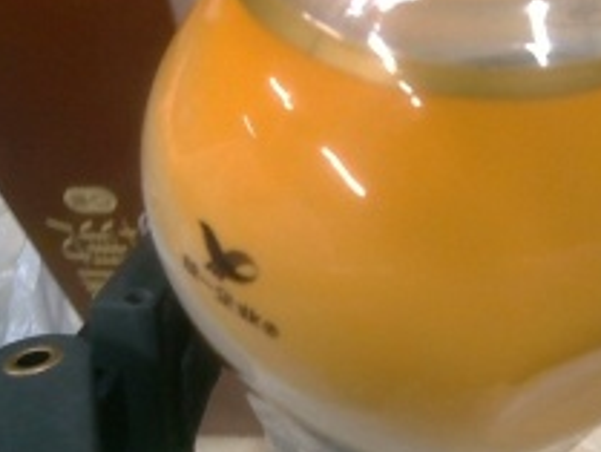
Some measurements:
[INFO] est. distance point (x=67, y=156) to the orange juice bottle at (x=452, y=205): 10.4 centimeters.
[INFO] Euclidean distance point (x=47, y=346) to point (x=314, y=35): 4.5 centimeters.
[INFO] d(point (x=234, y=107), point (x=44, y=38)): 6.9 centimeters.
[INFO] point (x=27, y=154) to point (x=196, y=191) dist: 8.6 centimeters.
